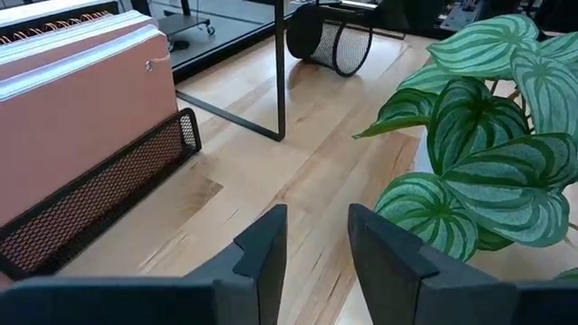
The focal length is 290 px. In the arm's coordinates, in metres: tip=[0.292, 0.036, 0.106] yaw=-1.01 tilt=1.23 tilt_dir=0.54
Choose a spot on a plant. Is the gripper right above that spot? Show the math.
Plant: at (488, 143)
Spot straight below the gripper: below the image
Offset right in the image ≈ 0.104 m
Offset up in the image ≈ 0.067 m
Image right, in the arm's axes = (cos(yaw), sin(yaw)) = (cos(-1.01), sin(-1.01)) = (0.532, -0.847)
Image up, in the arm's axes = (-sin(yaw), cos(yaw)) = (0.847, 0.532)
Move = offset right * image right + offset up * image up = 0.104 * (0.532, -0.847) + 0.067 * (0.847, 0.532) = (0.112, -0.052) m
New position = tip + move = (0.292, 0.036) + (0.112, -0.052) = (0.404, -0.016) m
Length of the move = sqrt(0.112^2 + (-0.052)^2) = 0.123 m
Lined up (within 0.02 m)? 0.123 >= 0.02, so no
